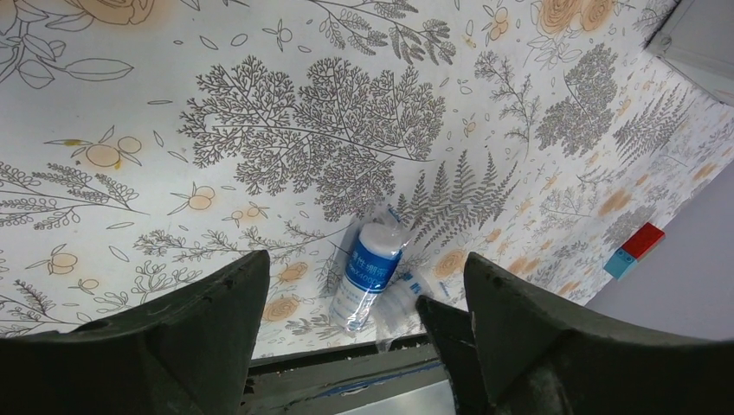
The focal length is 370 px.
- the depth at the spot at 505,154?
- Roughly 30.3 centimetres.
- Checking: how far is the spot at 43,248 from the spot at 333,388?
- Best guess: 32.9 centimetres.
- What's the distance between the spot at 184,254 and the spot at 28,83?
- roughly 10.6 centimetres
- Which object lies further away from the lens, the spot at 28,83 or the spot at 717,60?
- It's the spot at 717,60.
- How far from the spot at 672,272 is the spot at 717,60?
- Roughly 65.4 centimetres.
- Depth to the spot at 43,248, please.
- Close to 16.7 centimetres.
- how about the spot at 333,388, is it farther than 80 centimetres from the camera
- No.
- Does the spot at 672,272 lie farther from the camera than the spot at 184,254?
- Yes.
